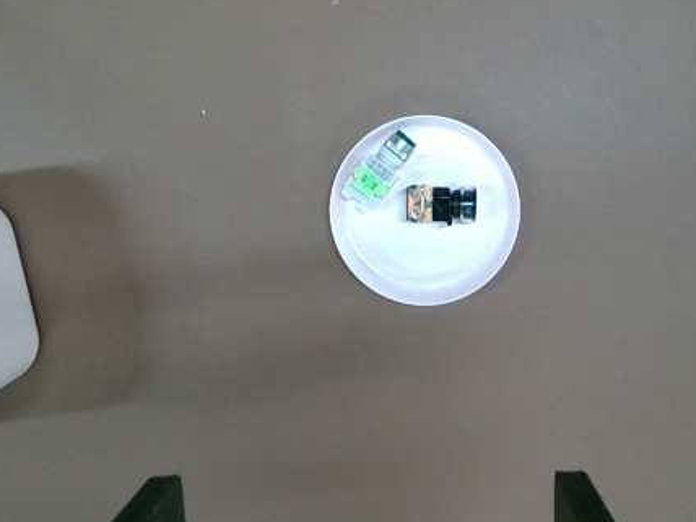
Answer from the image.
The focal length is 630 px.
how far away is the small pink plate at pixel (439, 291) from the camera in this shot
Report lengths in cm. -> roughly 63 centimeters
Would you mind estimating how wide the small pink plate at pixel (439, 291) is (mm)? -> roughly 186 millimeters
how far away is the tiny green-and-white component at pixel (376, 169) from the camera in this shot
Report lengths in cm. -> roughly 59 centimeters
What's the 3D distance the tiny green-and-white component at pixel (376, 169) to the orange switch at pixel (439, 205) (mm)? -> roughly 69 millimeters
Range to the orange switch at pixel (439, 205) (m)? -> roughly 0.60 meters
